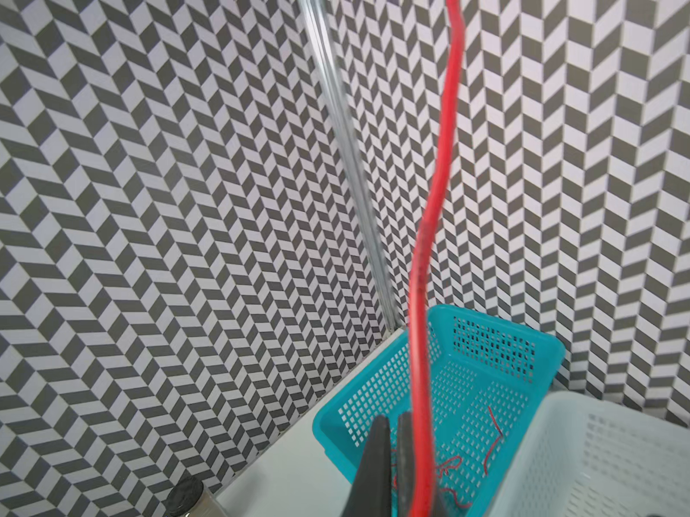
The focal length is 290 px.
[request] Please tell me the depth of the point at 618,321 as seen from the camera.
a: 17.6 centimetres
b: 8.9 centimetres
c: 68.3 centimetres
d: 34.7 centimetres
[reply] d
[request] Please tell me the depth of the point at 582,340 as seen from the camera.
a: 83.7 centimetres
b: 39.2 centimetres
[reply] b
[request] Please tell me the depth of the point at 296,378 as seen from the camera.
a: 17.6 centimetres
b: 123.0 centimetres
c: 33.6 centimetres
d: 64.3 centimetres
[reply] d
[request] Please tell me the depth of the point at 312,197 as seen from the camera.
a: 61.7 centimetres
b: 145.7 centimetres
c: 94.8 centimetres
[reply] a
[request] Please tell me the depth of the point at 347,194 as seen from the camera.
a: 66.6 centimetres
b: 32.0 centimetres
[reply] a
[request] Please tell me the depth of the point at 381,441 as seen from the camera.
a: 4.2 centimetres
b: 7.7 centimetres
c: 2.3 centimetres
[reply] b
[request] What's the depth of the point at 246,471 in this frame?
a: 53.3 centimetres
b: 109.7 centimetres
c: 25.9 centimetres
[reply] a
